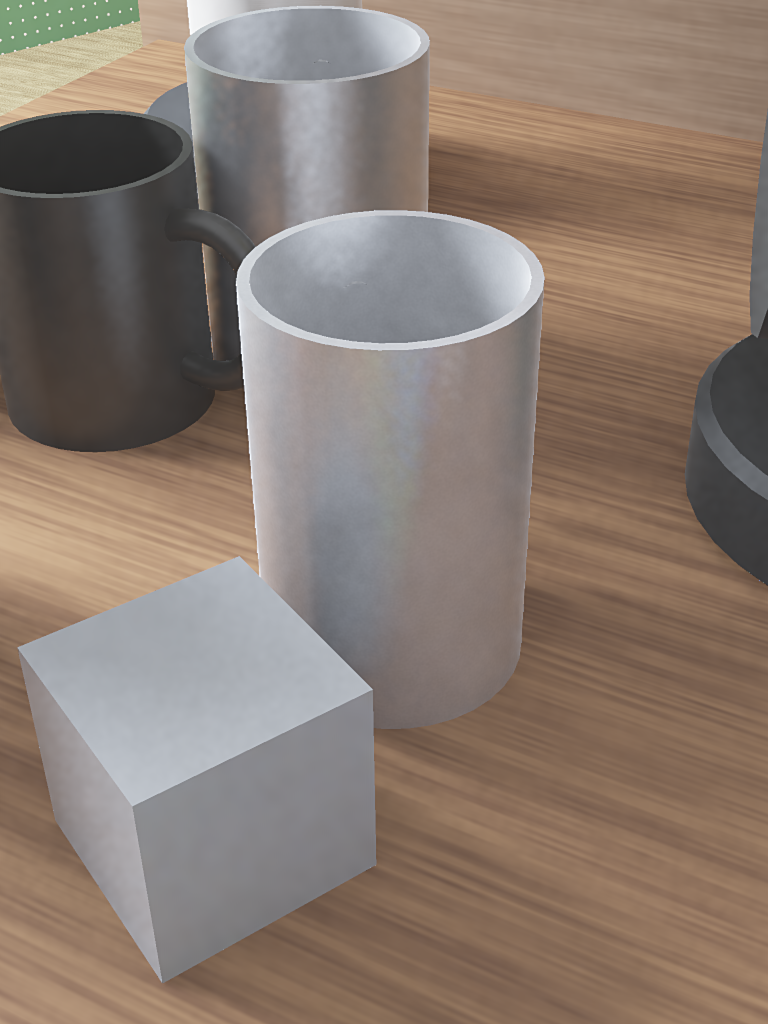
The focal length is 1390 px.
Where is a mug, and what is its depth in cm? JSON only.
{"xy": [106, 281], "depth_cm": 43.2}
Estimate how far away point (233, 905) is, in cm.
30.1
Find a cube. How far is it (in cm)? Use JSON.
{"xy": [205, 760], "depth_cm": 27.7}
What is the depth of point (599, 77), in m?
0.705
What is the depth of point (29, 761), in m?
0.353
